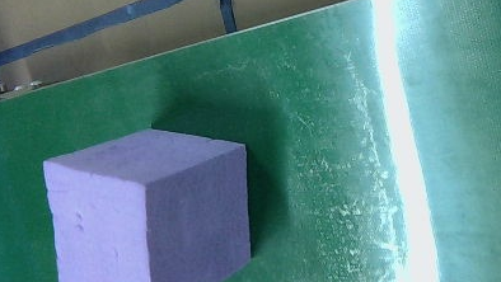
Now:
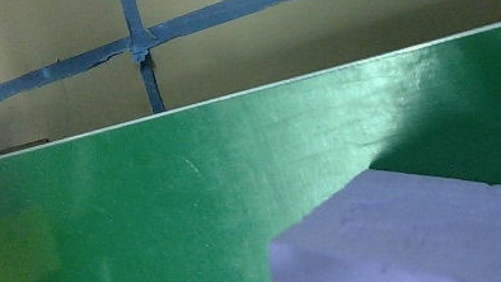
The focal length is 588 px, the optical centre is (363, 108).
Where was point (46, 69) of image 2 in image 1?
[129, 6]
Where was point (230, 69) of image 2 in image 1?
[305, 4]
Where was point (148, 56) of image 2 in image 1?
out of view
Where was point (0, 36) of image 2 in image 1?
out of view
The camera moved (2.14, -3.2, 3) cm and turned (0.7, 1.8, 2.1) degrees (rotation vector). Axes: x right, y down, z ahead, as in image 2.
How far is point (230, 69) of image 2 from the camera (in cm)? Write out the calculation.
In image 1: (305, 4)
Lens distortion: small
With the camera's turn undone = (305, 4) rotated by (-0.7, -1.8, -2.1) degrees = (283, 14)
Parallax in y = 14 - 69 = -55 px
Pixels from centre = 14 - 108 = -94 px
Depth = (focal length × move down - pixels from centre × move ahead) / parallax = (588 × (-3.2) - (-94) × 3) / (-55) = (-1881.6 - (-282)) / (-55) = -1599.6 / (-55) = 29.1 cm
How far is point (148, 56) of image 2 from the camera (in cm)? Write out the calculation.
In image 1: out of view, so can't triangulate
Depth by eye ≈ 30.6 cm
